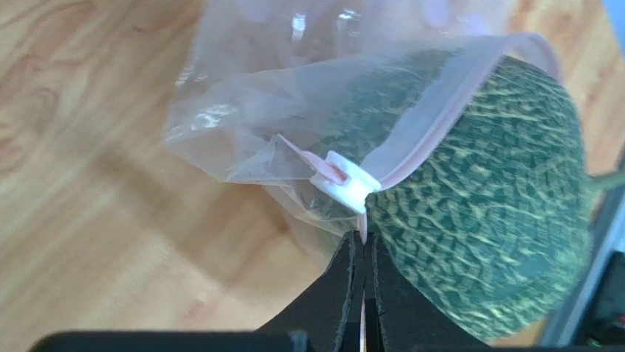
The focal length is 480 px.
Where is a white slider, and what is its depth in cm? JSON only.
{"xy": [358, 185], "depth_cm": 13.3}
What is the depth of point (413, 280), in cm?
14.4
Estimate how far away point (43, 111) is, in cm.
17.7
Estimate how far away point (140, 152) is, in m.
0.199
